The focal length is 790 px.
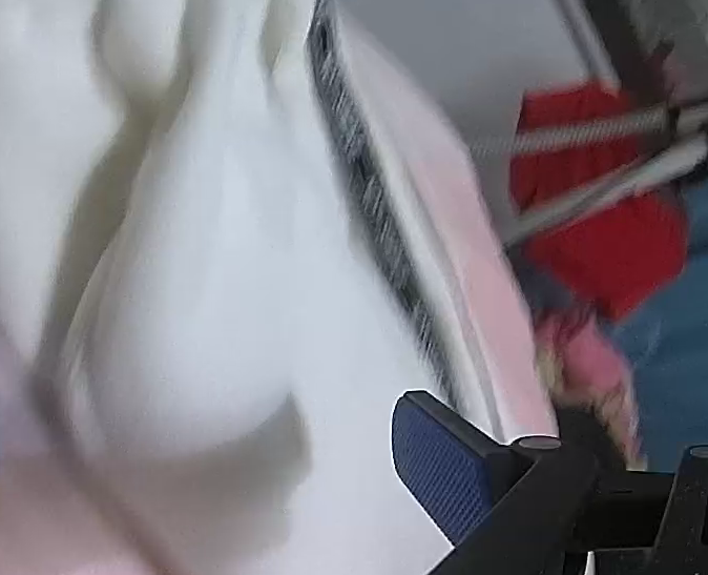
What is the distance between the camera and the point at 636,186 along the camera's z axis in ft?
3.753

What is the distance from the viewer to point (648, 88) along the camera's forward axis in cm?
166.1

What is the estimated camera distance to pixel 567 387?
5.047 feet

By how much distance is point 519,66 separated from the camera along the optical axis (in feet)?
5.606

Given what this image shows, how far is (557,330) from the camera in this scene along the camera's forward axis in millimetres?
1556

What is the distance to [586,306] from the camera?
59.60 inches
